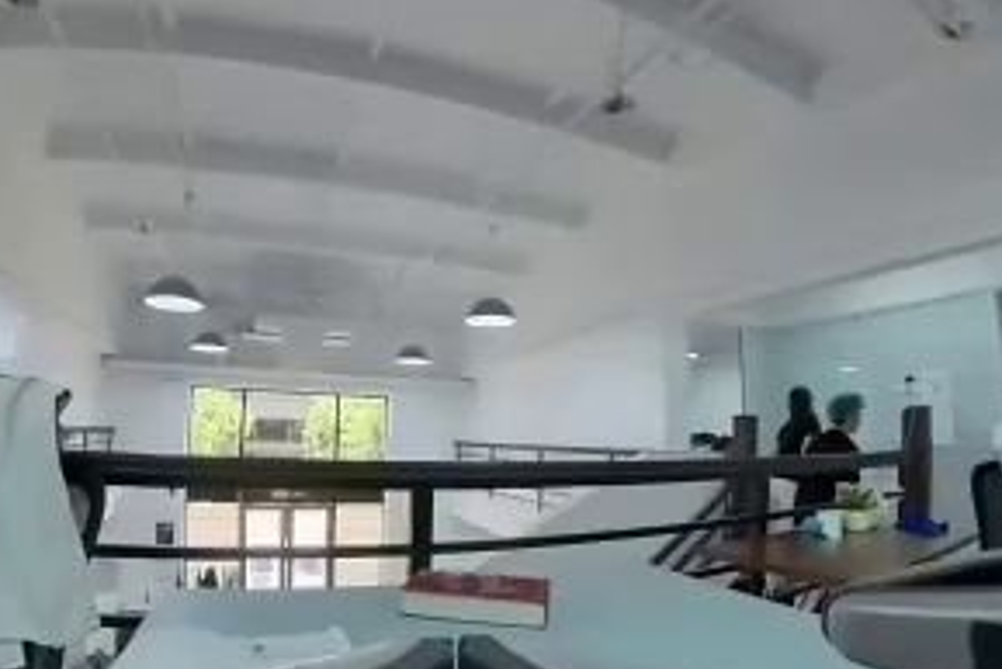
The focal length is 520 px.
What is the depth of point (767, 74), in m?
2.979
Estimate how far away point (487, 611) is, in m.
0.917
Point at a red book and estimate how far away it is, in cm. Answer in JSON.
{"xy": [480, 601], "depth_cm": 92.1}
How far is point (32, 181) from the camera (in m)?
3.631
